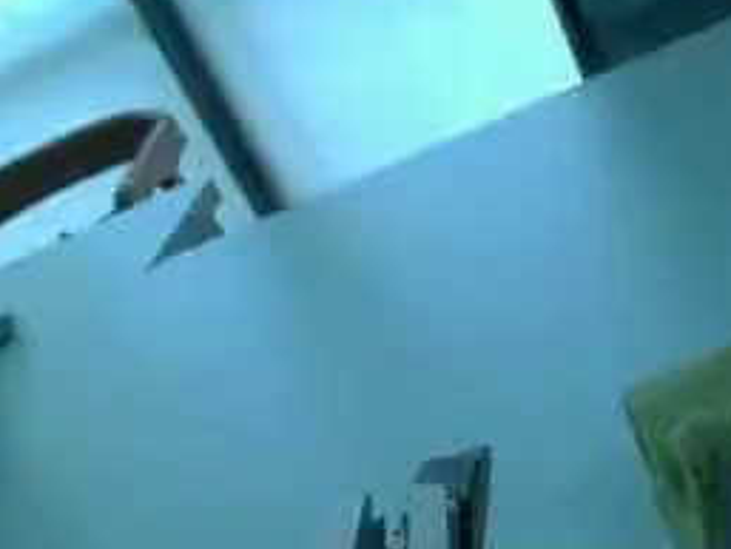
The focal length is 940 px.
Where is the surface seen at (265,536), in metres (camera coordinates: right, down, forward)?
(-0.033, 0.093, 0.349)

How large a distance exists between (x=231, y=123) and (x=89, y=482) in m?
1.47

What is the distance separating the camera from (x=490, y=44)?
1.72 meters

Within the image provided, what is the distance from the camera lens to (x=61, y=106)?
192.5 centimetres

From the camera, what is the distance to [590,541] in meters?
0.26

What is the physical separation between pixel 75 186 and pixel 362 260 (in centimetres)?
144.1

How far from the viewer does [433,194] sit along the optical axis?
0.57 metres

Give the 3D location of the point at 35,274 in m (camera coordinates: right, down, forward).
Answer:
(-0.273, -0.001, 0.866)

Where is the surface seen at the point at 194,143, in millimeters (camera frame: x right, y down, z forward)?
(-318, -255, 1907)

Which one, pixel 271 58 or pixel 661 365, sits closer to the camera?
pixel 661 365

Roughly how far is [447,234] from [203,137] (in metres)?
1.46

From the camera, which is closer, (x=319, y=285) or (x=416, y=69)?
(x=319, y=285)

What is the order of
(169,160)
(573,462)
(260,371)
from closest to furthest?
(573,462)
(260,371)
(169,160)

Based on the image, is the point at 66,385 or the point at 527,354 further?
the point at 66,385

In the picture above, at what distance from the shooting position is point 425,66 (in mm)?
1761

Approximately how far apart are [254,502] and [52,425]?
207mm

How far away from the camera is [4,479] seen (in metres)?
0.51

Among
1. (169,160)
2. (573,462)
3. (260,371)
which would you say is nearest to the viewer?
(573,462)

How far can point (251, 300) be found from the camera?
563 millimetres

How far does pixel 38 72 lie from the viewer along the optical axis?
1899 millimetres

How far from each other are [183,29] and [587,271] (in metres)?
1.54

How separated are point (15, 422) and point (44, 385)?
0.04 metres

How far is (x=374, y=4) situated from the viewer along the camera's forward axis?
1727 mm
